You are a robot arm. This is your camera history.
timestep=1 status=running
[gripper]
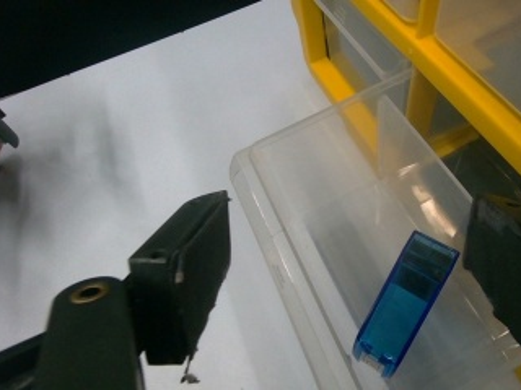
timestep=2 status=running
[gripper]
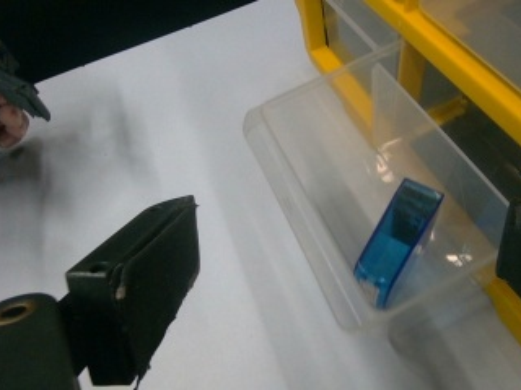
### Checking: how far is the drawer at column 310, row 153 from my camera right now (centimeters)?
28.7

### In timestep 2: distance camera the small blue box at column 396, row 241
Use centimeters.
16.2

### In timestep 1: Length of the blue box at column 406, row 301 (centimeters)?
5.5

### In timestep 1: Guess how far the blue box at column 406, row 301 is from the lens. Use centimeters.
14.0

